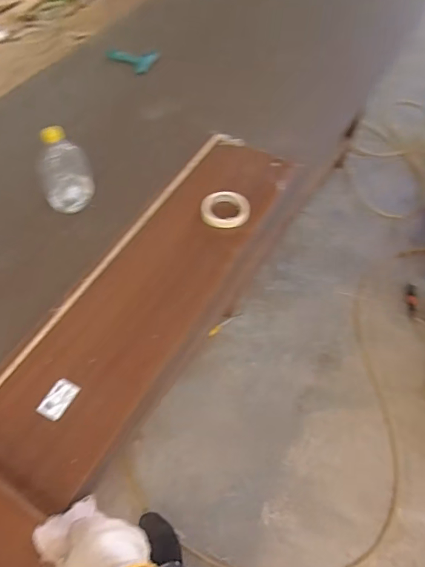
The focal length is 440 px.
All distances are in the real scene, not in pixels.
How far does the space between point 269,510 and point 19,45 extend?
2.514 meters

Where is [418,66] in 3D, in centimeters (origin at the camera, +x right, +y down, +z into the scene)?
(110.5, -116.7, 236.2)

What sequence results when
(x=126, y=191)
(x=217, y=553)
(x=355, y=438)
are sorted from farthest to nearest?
(x=355, y=438) > (x=217, y=553) > (x=126, y=191)

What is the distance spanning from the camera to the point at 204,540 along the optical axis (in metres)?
1.190

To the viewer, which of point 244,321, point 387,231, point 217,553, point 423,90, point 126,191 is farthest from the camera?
point 423,90

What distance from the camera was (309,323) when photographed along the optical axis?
1.552 metres

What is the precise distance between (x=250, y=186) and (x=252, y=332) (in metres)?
0.665

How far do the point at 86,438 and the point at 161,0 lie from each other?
1.399 metres

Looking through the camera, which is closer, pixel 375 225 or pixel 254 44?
pixel 254 44

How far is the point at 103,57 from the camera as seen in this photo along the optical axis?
4.340 feet

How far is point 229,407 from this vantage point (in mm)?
1398

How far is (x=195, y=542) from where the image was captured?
118.3cm

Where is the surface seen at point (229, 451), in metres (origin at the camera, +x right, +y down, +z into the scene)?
(0.050, 0.508, 1.330)

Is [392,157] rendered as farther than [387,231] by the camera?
Yes

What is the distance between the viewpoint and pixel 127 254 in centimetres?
89.8

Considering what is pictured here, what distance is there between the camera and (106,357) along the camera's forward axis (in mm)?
785

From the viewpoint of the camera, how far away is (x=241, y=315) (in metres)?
1.554

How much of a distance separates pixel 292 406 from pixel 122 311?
31.79 inches

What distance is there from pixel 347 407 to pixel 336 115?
1.158 metres

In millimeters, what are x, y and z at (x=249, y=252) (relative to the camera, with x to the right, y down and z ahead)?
(80, -66, 942)

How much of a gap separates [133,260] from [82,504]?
0.444m

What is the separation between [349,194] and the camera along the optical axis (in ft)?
6.006

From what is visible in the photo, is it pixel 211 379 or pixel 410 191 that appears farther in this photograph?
pixel 410 191
